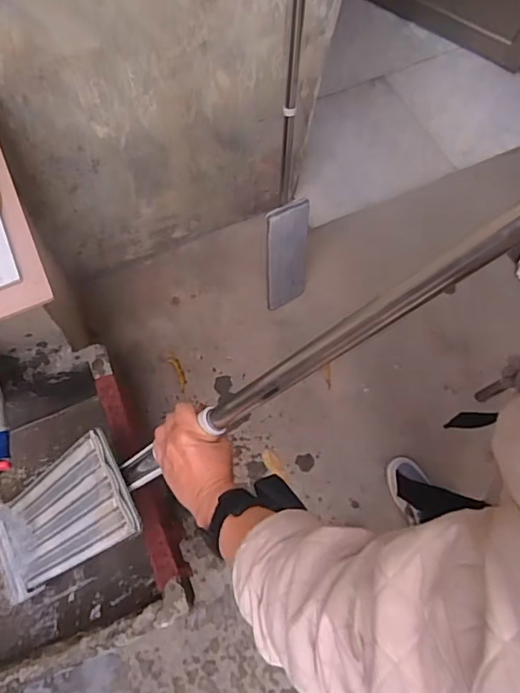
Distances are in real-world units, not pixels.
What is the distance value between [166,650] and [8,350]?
0.73m

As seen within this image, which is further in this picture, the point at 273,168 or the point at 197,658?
the point at 273,168

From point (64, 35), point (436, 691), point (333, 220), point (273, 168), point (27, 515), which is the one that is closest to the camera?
point (436, 691)

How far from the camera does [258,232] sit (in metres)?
1.45

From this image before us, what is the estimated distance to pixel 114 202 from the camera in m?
1.08

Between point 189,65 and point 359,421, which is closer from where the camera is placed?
point 189,65

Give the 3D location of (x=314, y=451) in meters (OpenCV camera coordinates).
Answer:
(0.116, 0.244, 1.276)

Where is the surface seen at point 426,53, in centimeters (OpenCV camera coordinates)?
(53.8, -99.6, 170.7)

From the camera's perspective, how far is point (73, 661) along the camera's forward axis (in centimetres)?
72.2

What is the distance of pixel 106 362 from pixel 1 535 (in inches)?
13.89

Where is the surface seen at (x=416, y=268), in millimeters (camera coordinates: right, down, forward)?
(449, -247, 1571)

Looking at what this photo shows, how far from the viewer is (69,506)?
72.5 centimetres

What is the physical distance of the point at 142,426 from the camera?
1224mm

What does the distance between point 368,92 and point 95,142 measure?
106.3 centimetres

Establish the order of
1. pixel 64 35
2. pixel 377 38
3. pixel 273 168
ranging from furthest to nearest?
pixel 377 38, pixel 273 168, pixel 64 35

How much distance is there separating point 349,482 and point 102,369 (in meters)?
0.68

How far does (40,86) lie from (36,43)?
74mm

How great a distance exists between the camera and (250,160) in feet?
3.91

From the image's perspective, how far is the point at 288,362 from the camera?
482mm

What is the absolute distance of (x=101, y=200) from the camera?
105.5 cm

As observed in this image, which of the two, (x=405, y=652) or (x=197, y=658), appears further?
(x=197, y=658)

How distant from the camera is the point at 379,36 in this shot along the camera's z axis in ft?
5.55

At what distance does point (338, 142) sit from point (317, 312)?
0.52 metres
